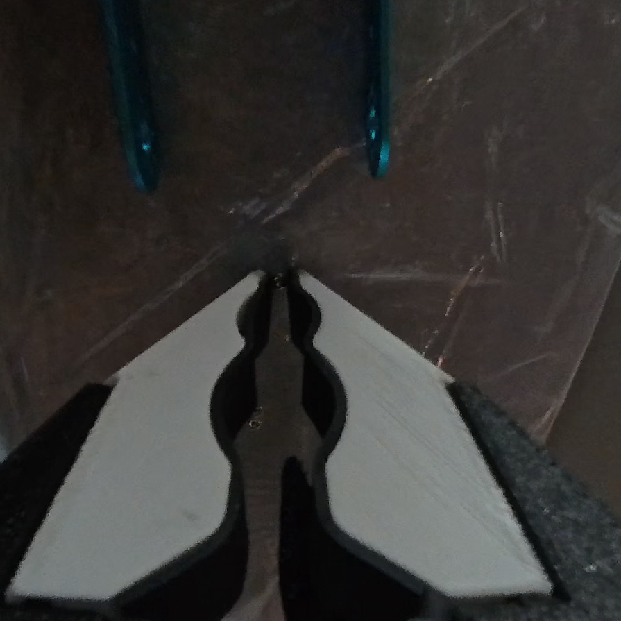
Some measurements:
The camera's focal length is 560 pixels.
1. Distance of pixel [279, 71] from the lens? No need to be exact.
From the viewpoint of this photo, pixel [279, 71] is 0.14 m away.
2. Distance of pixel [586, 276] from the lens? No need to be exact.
From the viewpoint of this photo, pixel [586, 276] is 0.16 m away.
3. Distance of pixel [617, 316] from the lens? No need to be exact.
From the viewpoint of this photo, pixel [617, 316] is 0.16 m away.
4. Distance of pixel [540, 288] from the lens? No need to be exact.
From the viewpoint of this photo, pixel [540, 288] is 0.16 m away.
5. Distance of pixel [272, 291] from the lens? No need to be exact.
From the viewpoint of this photo, pixel [272, 291] is 0.14 m away.
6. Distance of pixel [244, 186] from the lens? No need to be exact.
From the viewpoint of this photo, pixel [244, 186] is 0.15 m away.
